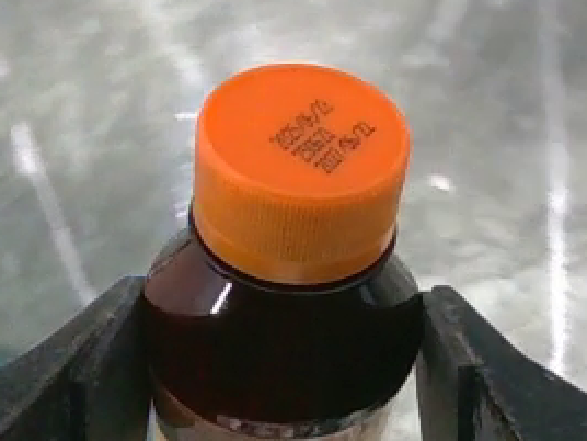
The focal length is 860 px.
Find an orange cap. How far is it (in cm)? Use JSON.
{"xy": [301, 143], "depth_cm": 11.0}
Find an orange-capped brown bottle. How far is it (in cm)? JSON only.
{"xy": [281, 303], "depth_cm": 11.4}
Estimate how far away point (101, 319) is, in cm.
12.5
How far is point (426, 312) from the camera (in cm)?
13.1
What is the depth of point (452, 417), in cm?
10.3
